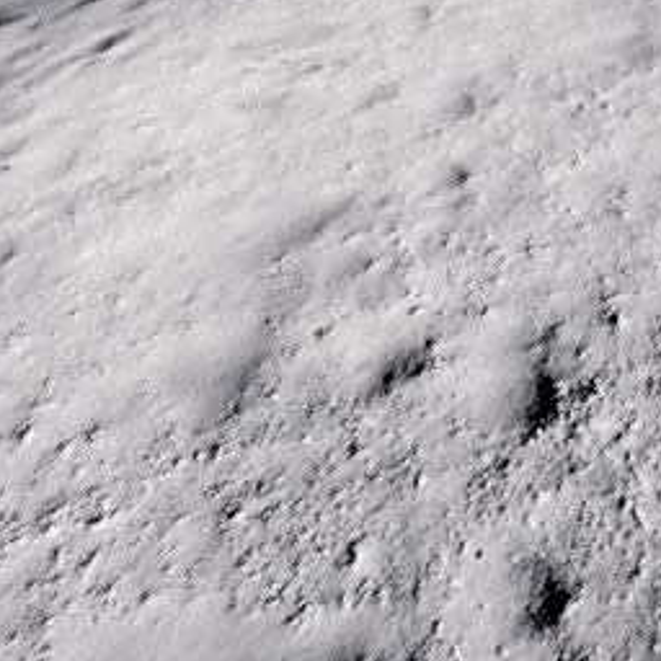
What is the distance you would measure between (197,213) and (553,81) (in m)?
3.89

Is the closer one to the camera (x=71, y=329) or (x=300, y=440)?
(x=300, y=440)

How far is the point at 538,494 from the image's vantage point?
4.54 metres

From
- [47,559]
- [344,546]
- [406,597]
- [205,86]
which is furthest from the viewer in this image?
[205,86]

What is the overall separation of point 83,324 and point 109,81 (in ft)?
14.7

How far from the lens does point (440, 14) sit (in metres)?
10.4

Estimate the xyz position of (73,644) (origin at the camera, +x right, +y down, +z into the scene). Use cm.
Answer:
(-130, 163, 478)

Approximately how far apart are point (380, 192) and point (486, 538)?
3764mm

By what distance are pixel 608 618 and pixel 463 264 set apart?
3.14 m

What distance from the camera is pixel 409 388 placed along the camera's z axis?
5514 mm

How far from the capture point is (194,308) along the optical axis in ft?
22.1

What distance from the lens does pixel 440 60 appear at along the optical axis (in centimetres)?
930

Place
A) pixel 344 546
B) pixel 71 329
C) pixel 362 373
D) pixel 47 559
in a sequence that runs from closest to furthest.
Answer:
pixel 344 546 → pixel 47 559 → pixel 362 373 → pixel 71 329

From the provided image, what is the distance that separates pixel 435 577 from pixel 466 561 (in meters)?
0.18

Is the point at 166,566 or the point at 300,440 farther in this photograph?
the point at 300,440

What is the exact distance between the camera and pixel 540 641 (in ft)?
12.8

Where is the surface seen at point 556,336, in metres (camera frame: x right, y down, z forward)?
(1.56, 0.04, 5.47)

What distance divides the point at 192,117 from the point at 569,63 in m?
4.17

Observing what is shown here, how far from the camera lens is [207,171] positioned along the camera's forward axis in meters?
8.36

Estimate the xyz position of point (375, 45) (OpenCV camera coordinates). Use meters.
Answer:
(0.59, -3.53, 9.98)

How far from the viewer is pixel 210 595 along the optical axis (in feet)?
15.5

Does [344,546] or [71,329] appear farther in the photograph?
[71,329]

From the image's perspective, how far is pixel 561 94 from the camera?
805 cm
